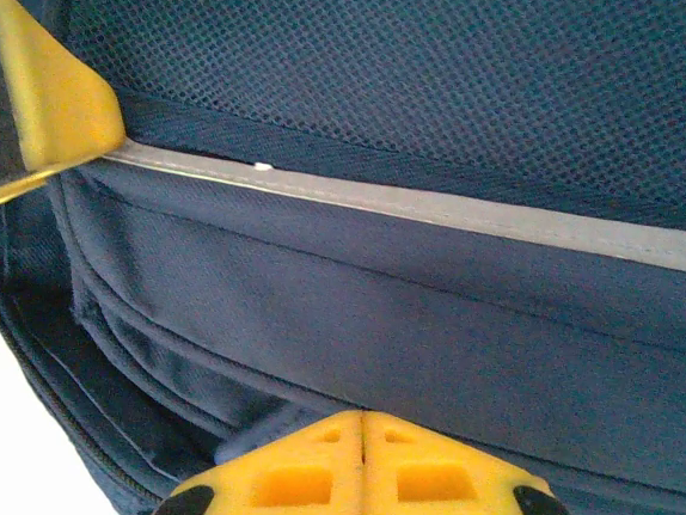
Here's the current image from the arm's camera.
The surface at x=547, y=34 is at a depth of 4 in.
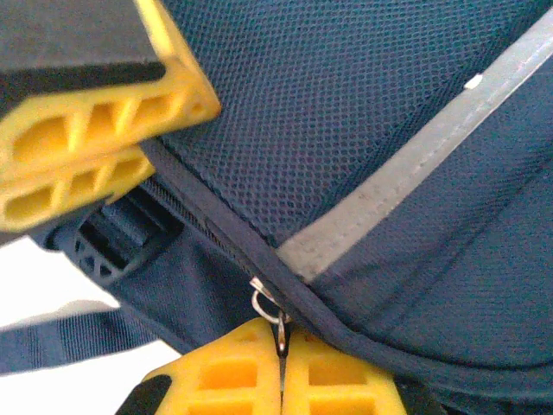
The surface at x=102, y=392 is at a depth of 7 in.
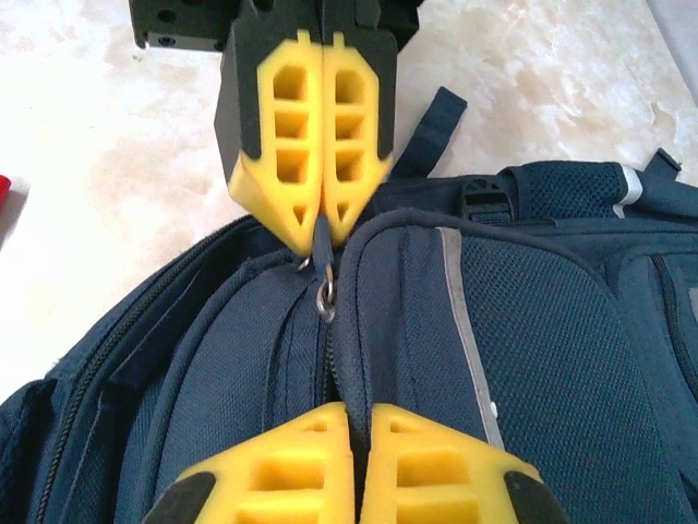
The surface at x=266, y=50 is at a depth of 5 in.
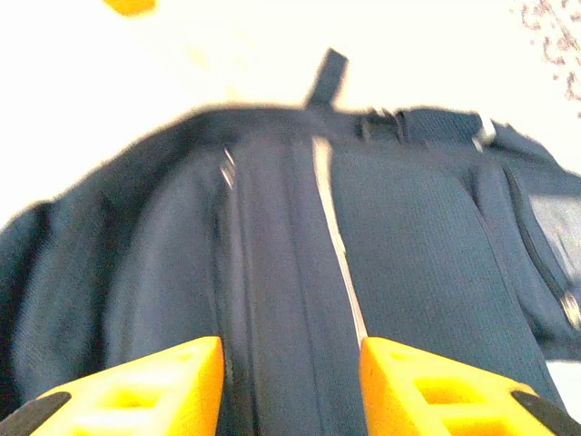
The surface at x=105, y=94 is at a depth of 10 in.
